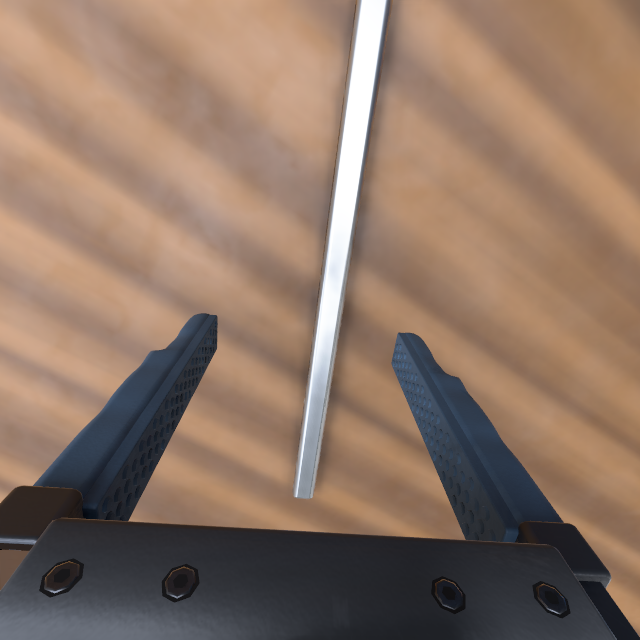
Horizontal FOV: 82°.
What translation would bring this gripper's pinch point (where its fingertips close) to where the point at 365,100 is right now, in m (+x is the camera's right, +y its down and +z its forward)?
(0.027, -0.111, 0.002)

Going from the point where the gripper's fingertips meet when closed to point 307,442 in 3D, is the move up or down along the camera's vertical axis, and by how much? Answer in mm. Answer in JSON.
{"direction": "down", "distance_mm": 73}

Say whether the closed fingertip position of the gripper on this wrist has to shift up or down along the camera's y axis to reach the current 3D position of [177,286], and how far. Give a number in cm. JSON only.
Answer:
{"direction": "up", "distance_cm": 2.9}

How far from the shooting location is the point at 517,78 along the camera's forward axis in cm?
17.7

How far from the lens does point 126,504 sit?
8.3 centimetres

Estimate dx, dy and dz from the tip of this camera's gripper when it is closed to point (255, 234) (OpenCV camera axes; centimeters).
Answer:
(-3.0, -5.6, 3.4)

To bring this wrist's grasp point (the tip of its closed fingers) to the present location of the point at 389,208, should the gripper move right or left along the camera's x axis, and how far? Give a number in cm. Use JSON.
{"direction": "right", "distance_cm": 4.3}

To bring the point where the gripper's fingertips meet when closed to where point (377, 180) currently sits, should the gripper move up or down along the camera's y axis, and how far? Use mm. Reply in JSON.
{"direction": "up", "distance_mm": 83}

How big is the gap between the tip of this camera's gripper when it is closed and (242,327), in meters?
0.070

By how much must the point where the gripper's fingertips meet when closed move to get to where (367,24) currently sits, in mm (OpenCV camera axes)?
(26, -137, -9)

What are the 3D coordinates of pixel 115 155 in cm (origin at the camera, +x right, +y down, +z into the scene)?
(-10.3, -8.3, 18.5)

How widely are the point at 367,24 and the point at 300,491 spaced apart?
0.275 meters

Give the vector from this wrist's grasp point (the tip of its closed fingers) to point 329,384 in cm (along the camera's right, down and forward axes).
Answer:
(1.2, 3.1, 6.2)

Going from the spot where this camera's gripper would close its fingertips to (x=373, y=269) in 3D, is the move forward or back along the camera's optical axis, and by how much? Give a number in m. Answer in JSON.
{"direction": "forward", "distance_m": 0.044}

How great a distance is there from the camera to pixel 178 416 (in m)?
0.117

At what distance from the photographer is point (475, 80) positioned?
0.579 ft

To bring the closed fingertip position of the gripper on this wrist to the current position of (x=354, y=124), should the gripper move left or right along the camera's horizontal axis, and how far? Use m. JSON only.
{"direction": "right", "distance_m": 0.022}

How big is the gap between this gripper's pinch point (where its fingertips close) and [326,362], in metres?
0.058

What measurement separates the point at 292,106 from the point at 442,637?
0.198 meters

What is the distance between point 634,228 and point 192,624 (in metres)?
0.267
